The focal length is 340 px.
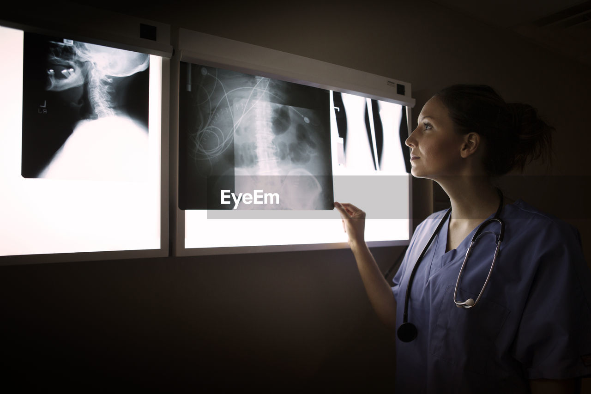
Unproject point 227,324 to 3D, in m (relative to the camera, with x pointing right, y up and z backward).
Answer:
(-0.22, -0.41, -1.10)

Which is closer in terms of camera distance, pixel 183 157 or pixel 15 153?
pixel 15 153

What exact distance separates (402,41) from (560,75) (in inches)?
57.2

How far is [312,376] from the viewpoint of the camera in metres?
1.25

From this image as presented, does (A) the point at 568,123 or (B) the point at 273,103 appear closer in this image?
(B) the point at 273,103

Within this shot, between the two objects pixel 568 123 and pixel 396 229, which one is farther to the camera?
pixel 568 123

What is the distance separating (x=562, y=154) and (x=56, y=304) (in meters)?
2.88

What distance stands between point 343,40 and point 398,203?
701mm

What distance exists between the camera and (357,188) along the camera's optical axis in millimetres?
1257

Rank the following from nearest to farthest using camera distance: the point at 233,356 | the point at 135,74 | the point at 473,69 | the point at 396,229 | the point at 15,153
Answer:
the point at 15,153, the point at 135,74, the point at 233,356, the point at 396,229, the point at 473,69

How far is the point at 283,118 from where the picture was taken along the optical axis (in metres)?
1.11

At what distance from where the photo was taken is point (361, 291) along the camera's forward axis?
1414 mm

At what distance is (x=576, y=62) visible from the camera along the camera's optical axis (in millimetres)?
2359

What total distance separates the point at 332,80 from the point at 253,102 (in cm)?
35

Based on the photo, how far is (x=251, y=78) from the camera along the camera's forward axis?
1069 mm

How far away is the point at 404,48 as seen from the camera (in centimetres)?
160

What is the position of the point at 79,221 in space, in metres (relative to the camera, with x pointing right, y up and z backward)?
(-0.52, -0.06, -0.83)

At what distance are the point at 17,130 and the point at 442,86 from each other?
67.6 inches

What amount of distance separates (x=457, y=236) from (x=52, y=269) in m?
1.10

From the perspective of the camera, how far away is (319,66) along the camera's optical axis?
1234 mm

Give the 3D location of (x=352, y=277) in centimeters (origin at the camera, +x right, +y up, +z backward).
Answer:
(23, -33, -139)

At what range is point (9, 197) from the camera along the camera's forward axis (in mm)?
757

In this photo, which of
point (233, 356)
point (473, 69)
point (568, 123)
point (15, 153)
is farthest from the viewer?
point (568, 123)
